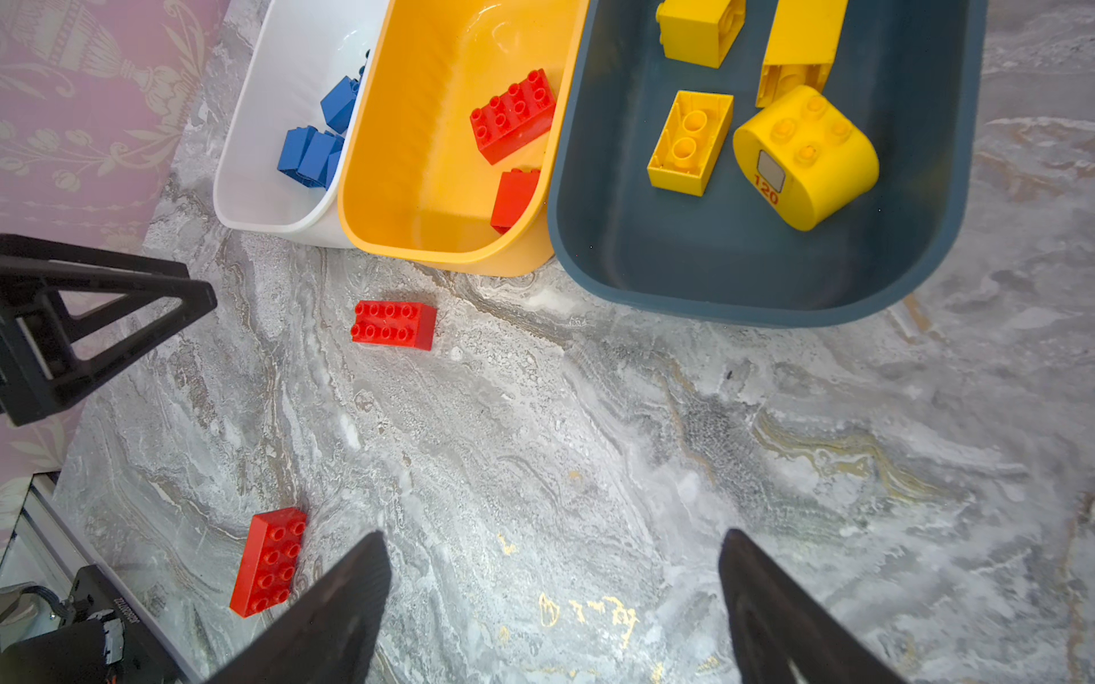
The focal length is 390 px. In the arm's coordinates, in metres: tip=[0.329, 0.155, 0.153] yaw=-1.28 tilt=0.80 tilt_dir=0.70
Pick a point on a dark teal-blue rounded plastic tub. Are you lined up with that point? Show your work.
Dark teal-blue rounded plastic tub: at (701, 257)
Where the gripper would land, going straight down: (640, 486)
Gap right in the image: about 0.045 m
Gap up in the image: about 0.121 m
Image right, in the arm's axes = (cos(yaw), sin(yaw)) = (cos(-1.28), sin(-1.28)) = (0.287, -0.958)
Image up, in the arm's axes = (-sin(yaw), cos(yaw)) = (0.958, 0.287)
Move = gap right * image right + gap up * image up = 0.045 * (0.287, -0.958) + 0.121 * (0.958, 0.287) = (0.129, -0.008) m
New position = tip + move = (0.329, 0.155) + (0.129, -0.008) = (0.458, 0.147) m
Distance to move = sqrt(0.129^2 + (-0.008)^2) = 0.129 m
Lined up (within 0.02 m)? 0.129 >= 0.02, so no
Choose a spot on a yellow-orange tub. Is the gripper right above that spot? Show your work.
Yellow-orange tub: at (454, 48)
Where the gripper would land, going straight down: (640, 486)
Gap right in the image: about -0.133 m
Gap up in the image: about 0.330 m
Image right, in the arm's axes = (cos(yaw), sin(yaw)) = (cos(-1.28), sin(-1.28)) = (0.287, -0.958)
Image up, in the arm's axes = (-sin(yaw), cos(yaw)) = (0.958, 0.287)
Move = gap right * image right + gap up * image up = -0.133 * (0.287, -0.958) + 0.330 * (0.958, 0.287) = (0.278, 0.222) m
New position = tip + move = (0.329, 0.155) + (0.278, 0.222) = (0.607, 0.377) m
Distance to move = sqrt(0.278^2 + 0.222^2) = 0.356 m
Lined up (within 0.02 m)? 0.356 >= 0.02, so no
